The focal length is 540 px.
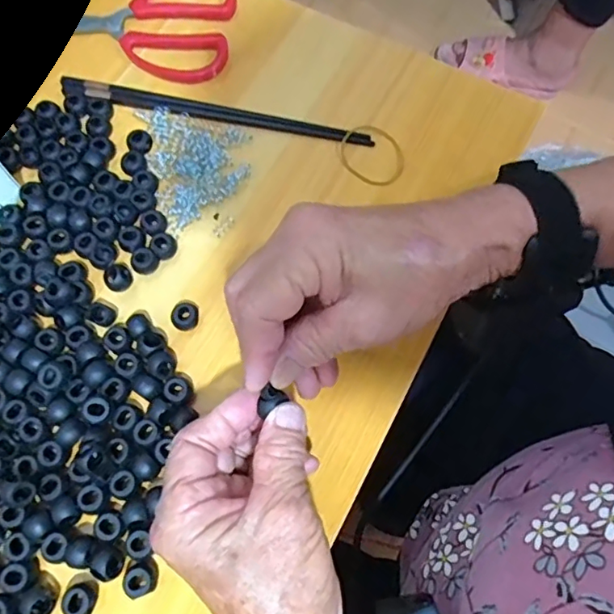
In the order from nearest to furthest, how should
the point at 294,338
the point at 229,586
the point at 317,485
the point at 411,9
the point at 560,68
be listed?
the point at 229,586 → the point at 294,338 → the point at 317,485 → the point at 560,68 → the point at 411,9

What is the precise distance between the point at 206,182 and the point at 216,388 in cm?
14.4

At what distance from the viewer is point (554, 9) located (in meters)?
0.927

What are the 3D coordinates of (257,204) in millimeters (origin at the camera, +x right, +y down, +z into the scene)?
(-35, -72, 382)

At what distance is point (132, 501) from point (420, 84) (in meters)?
0.358

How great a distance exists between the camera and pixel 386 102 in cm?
41.3

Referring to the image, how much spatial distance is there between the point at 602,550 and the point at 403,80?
34.4cm

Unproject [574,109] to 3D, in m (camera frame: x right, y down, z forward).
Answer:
(0.520, -0.383, 1.055)

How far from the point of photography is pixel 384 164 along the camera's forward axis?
0.394m

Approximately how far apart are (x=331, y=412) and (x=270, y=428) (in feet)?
0.217

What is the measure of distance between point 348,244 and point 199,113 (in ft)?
0.748

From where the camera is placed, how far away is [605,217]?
0.835 ft

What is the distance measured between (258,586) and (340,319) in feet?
0.395

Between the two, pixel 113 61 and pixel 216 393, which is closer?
pixel 216 393

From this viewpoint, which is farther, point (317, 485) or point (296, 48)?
point (296, 48)

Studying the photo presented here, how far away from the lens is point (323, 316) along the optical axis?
0.261 meters

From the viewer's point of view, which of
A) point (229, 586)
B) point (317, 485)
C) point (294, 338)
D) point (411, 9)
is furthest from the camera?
point (411, 9)

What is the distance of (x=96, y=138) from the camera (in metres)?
0.389

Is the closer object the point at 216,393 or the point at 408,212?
the point at 408,212

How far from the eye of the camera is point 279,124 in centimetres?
40.3

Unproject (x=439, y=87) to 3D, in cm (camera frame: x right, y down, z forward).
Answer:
(10.3, -17.1, 42.3)

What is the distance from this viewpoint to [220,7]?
439mm

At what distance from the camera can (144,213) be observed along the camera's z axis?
0.369 m
